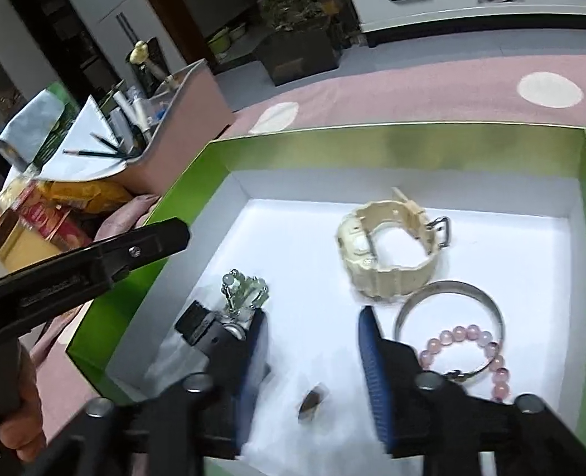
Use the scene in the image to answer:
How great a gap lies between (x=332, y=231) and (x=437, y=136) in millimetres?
107

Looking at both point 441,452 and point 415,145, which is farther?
point 415,145

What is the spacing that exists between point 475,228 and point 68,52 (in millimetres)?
4288

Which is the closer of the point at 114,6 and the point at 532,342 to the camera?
the point at 532,342

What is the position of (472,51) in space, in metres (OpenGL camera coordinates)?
(0.761, 0.803, -1.168)

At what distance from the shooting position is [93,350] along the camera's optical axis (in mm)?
204

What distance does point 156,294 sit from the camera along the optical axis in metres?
0.248

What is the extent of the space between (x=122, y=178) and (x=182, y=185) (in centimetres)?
20.5

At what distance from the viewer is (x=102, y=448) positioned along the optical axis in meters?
0.056

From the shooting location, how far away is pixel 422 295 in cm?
18.6

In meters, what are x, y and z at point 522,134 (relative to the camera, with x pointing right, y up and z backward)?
(0.121, 0.055, -0.146)

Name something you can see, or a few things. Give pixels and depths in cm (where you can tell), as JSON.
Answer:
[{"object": "black watch", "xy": [203, 325], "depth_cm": 17.0}, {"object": "pink bead bracelet", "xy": [471, 348]}]

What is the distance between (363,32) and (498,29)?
27.25 inches

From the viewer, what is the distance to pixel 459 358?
0.156 m

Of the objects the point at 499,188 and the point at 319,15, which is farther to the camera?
the point at 319,15

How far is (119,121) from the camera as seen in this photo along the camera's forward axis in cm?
39.8

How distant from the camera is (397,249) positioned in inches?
8.60

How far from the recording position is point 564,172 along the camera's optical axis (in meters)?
0.147
